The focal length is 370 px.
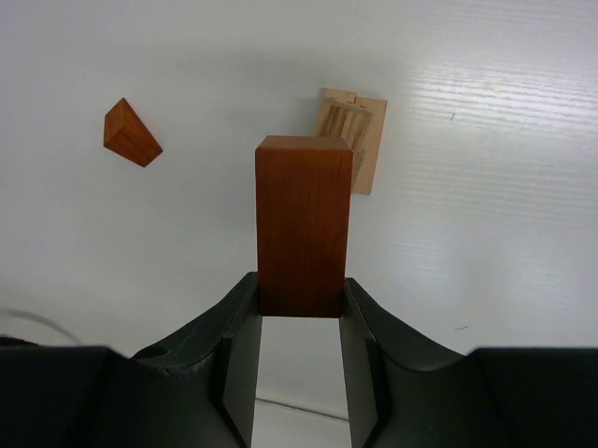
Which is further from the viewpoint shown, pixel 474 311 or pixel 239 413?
pixel 474 311

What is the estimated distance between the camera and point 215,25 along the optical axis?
295 mm

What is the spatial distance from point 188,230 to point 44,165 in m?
0.167

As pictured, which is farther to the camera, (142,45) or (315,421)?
(315,421)

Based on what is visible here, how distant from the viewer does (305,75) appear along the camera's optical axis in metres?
0.294

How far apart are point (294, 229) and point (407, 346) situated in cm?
5.5

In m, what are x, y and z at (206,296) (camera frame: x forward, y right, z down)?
(0.388, -0.104, 0.072)

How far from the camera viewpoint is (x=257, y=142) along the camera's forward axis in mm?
321

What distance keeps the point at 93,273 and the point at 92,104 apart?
0.609ft

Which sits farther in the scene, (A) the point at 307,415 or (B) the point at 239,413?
(A) the point at 307,415

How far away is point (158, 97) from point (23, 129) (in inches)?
6.20

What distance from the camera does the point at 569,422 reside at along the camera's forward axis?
0.096ft

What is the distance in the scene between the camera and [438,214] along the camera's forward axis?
309mm

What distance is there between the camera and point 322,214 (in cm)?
11.6

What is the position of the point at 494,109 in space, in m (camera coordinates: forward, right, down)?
(0.274, 0.142, -0.089)

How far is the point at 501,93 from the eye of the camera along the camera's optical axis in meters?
0.269

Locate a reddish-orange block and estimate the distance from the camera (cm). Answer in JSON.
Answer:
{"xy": [303, 224], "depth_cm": 11.8}

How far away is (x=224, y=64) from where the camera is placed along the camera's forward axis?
11.97 inches
